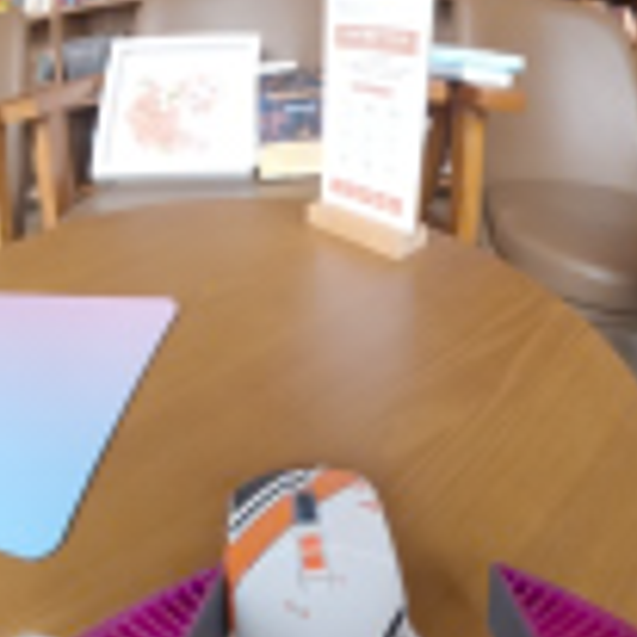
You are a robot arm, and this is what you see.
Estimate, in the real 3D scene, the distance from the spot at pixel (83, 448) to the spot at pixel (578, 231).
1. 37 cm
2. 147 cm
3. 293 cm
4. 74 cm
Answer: 4
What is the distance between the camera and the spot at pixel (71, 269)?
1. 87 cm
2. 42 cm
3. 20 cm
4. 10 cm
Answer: 2
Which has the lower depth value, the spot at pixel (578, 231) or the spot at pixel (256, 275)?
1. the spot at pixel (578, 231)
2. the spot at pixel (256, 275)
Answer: 2
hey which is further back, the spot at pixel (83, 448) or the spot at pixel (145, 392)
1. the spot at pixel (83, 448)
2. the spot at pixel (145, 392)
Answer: 2
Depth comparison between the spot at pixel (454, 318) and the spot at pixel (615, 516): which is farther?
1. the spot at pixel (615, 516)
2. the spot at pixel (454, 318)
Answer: 2
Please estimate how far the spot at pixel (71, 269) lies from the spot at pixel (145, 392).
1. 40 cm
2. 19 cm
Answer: 2
